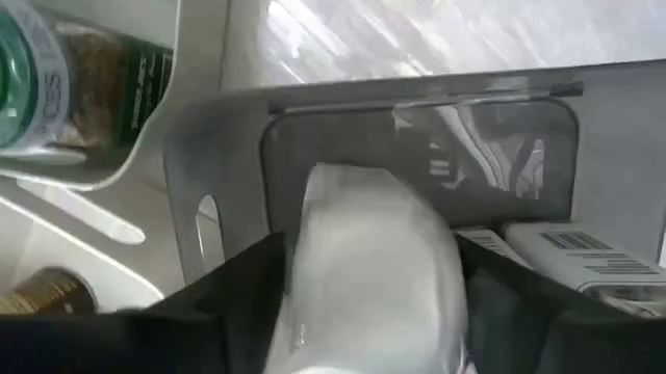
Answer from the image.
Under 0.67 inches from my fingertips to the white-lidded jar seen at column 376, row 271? nope
